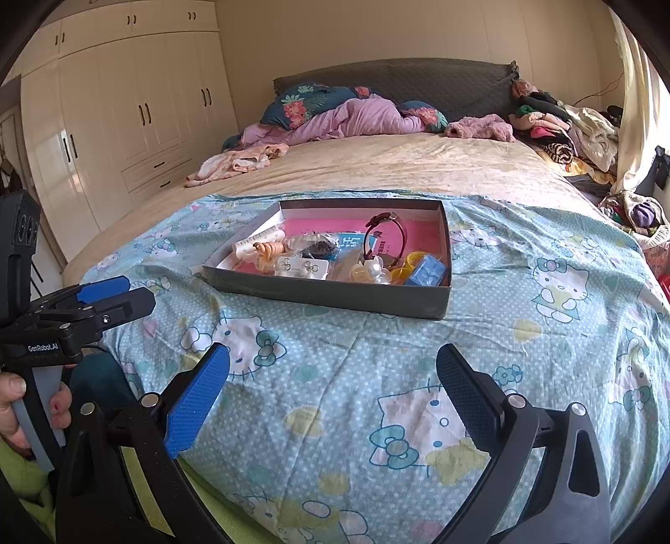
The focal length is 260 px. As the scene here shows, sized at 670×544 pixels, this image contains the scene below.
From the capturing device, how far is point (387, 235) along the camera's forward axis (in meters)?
0.378

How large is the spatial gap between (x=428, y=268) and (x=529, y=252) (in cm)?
19.8

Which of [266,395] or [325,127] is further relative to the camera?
[325,127]

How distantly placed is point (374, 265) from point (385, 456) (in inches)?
6.76

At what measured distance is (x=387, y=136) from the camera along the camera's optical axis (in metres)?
1.283

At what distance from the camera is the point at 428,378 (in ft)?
0.640

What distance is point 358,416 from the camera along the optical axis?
181mm

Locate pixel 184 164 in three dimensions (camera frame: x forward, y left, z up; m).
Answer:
(2.089, 1.477, 1.103)

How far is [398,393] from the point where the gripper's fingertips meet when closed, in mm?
103

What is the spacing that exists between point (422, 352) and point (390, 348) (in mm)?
30

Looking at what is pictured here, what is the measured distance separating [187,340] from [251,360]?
0.094 meters

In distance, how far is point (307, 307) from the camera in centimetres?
28.1

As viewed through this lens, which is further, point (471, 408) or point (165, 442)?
point (471, 408)

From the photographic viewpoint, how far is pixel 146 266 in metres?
0.403

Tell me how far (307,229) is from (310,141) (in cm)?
131.2

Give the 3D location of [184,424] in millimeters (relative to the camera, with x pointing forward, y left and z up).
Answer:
(65, 50, -50)

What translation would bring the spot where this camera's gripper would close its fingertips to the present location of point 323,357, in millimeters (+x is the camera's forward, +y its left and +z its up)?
(104, 10, -41)

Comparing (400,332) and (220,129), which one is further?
(220,129)

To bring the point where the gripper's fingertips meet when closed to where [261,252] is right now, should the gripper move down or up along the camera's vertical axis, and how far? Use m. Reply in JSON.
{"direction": "up", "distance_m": 0.064}

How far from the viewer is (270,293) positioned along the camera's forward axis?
0.961 feet

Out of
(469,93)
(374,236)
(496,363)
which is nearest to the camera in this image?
(496,363)

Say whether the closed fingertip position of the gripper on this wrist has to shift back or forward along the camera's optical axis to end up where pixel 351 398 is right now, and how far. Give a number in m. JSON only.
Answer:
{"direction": "forward", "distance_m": 0.066}

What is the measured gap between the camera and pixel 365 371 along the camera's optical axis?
0.214 m

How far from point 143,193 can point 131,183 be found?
174 millimetres

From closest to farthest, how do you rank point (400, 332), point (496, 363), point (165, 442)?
point (165, 442) → point (496, 363) → point (400, 332)

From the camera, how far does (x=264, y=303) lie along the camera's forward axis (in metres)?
0.300

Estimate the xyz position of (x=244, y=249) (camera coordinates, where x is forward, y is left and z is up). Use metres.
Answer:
(0.342, 0.123, 0.035)
